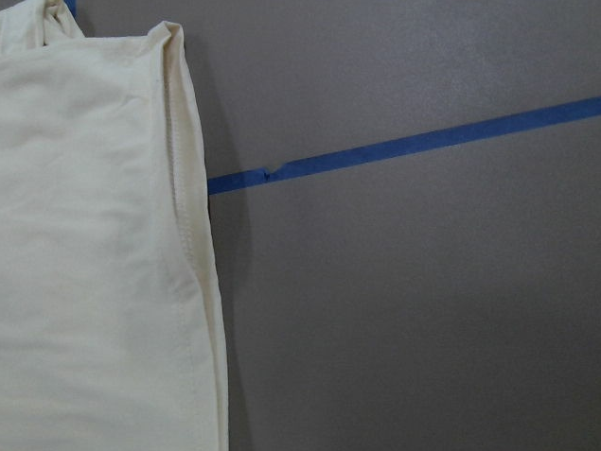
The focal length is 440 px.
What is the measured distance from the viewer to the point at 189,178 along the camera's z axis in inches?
9.74

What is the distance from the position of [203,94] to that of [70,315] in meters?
0.152

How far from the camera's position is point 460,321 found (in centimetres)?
21.1

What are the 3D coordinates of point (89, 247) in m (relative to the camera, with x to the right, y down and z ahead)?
(-0.123, 0.013, 0.256)

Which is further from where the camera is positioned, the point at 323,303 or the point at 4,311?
the point at 4,311

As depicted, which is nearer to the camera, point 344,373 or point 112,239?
point 344,373

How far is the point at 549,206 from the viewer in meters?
0.213

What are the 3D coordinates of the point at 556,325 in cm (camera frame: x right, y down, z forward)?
(11.8, 4.6, 20.1)

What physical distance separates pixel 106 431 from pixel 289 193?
158 mm

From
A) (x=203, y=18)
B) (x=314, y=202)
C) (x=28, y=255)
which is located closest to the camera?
(x=314, y=202)

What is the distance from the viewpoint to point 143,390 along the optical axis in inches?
9.08

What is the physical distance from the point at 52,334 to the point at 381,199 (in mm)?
198

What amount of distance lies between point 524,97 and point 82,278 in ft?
0.863

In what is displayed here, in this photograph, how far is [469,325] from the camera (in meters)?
0.209

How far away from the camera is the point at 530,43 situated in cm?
23.4

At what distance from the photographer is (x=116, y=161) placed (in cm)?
26.4

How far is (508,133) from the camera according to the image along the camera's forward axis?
0.740 feet

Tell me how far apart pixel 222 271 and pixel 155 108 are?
0.106 m

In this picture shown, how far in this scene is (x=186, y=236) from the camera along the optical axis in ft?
0.778

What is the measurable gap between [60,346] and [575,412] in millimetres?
261

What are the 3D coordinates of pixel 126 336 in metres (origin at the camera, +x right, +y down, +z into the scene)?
(-0.096, 0.061, 0.241)

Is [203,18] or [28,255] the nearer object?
[28,255]

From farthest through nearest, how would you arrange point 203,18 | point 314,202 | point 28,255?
point 203,18, point 28,255, point 314,202
